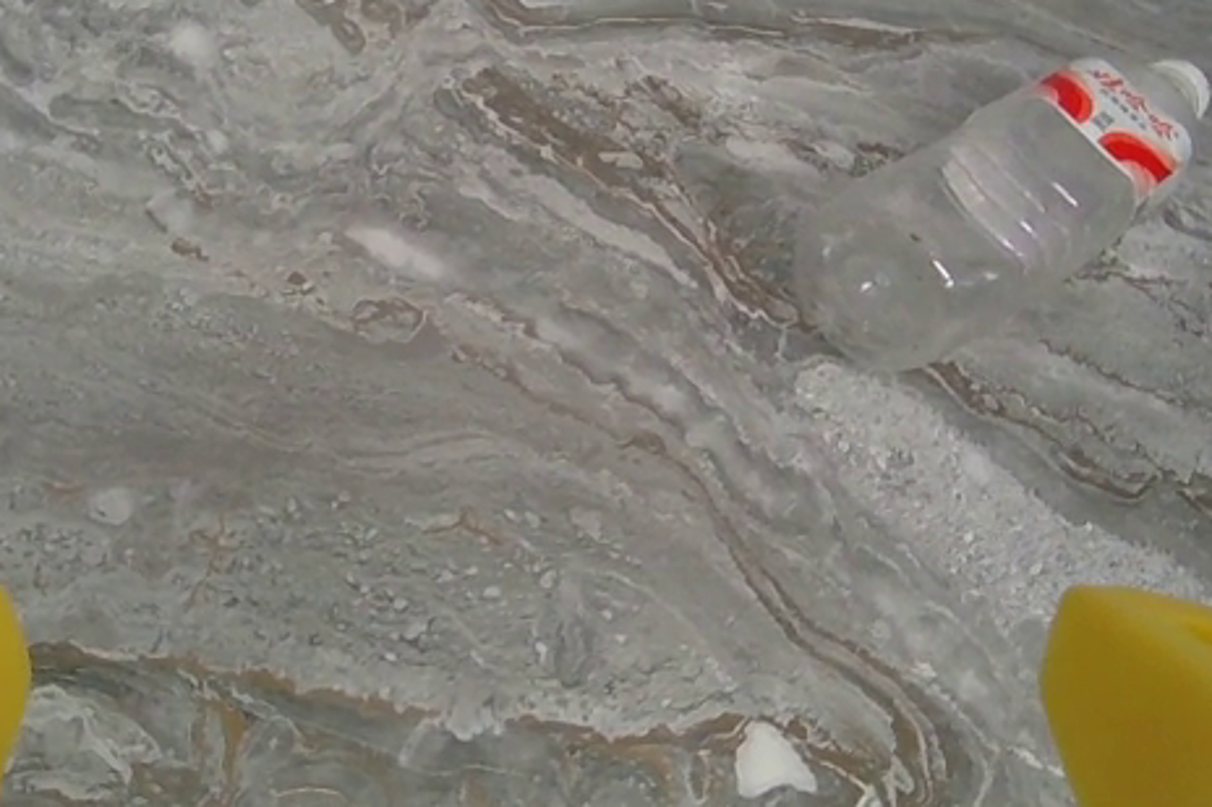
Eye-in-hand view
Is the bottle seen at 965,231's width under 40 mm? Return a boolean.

false

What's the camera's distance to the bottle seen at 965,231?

Roughly 12.0 in.

